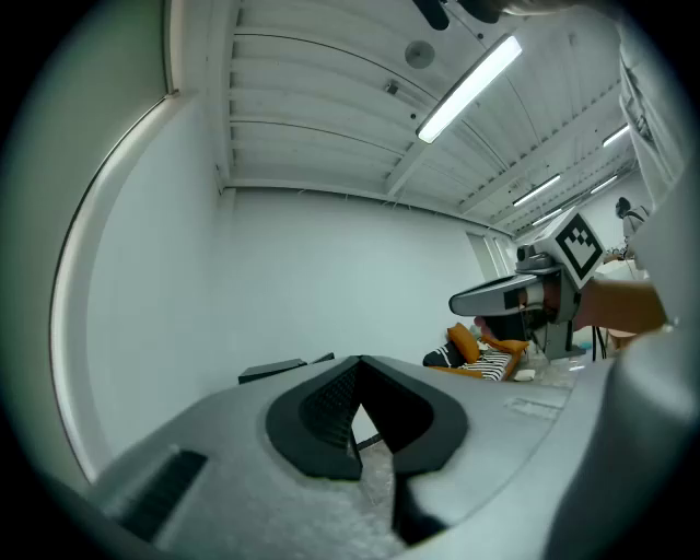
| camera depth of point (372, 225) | 201.1 centimetres |
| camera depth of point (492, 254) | 369.3 centimetres |
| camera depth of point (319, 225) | 169.4 centimetres |
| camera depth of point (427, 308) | 196.5 centimetres |
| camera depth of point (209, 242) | 109.3 centimetres |
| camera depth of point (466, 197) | 271.6 centimetres |
